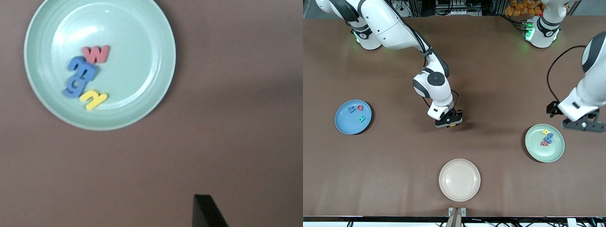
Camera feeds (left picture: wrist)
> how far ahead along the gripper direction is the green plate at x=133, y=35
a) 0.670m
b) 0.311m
b) 0.311m
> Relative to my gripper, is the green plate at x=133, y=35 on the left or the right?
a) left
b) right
b) right
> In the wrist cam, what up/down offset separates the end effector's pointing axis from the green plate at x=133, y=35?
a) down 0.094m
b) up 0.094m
b) up 0.094m
